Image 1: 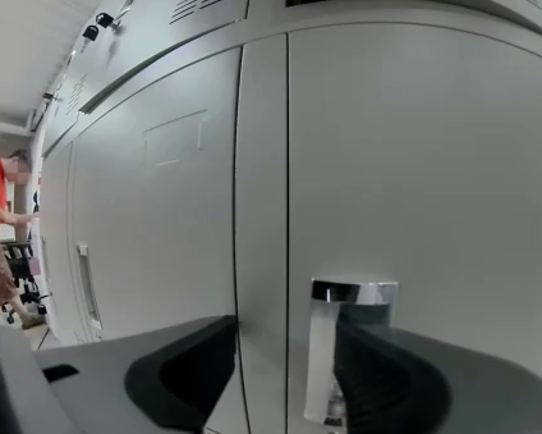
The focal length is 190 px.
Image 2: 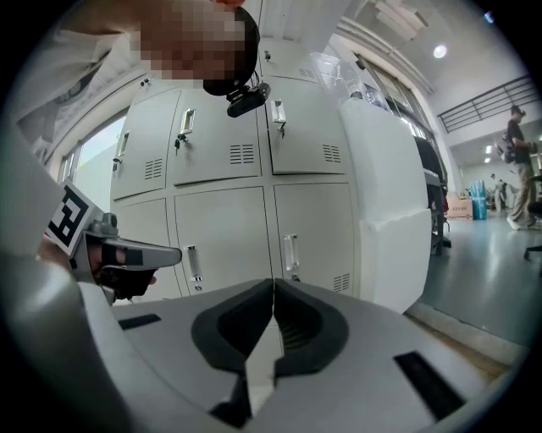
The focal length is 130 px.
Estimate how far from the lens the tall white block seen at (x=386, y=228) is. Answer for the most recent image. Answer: About 33.4 centimetres
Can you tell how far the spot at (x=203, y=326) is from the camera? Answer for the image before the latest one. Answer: About 7.2 centimetres
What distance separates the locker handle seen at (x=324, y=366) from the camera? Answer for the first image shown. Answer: About 8.7 centimetres
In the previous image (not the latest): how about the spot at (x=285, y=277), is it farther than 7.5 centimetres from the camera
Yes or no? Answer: Yes
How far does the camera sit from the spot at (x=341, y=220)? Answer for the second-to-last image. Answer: About 8.6 centimetres
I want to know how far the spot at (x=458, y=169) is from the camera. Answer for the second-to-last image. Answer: About 6.7 centimetres
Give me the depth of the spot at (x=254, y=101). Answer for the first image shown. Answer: About 10.2 centimetres
